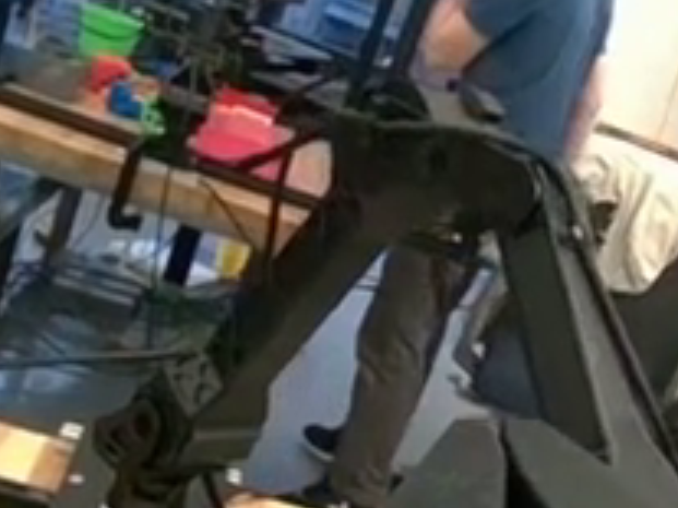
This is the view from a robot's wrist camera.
What is the distance between the camera and pixel (411,316)? -> 7.5ft.
depth of pixel (227,86) -> 7.2ft.
Which is farther from the spot the photo was taken from, pixel (135,204) or pixel (171,489)? -> Pixel (135,204).
Note to self: check how much farther pixel (18,250) is from the camera than pixel (574,322). -> 8.2ft.
Are the camera and pixel (545,109) separated by more than 5ft? Write 1 for yes and 0 for no. -> 1
How far do you reckon pixel (171,489) is from pixel (135,204)? -> 4.0ft.
